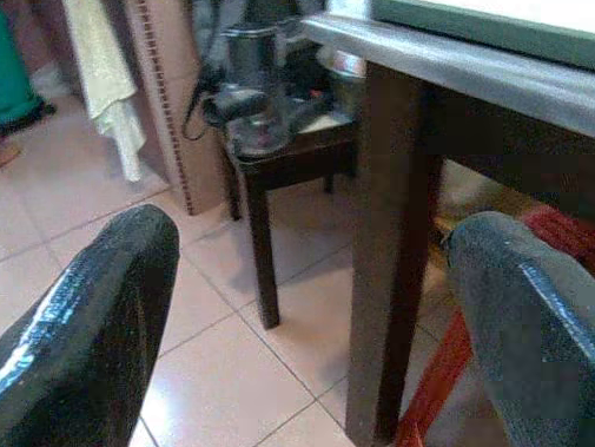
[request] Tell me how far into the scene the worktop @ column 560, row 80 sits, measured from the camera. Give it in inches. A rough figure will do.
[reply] 11 inches
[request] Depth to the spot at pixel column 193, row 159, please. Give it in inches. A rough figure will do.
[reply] 48 inches
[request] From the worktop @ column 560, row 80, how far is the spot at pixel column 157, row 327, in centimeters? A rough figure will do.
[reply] 28 centimeters
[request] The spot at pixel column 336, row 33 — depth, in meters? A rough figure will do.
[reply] 0.38 meters
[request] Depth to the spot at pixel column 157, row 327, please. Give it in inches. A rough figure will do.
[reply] 4 inches
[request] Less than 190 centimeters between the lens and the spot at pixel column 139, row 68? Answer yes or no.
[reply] yes
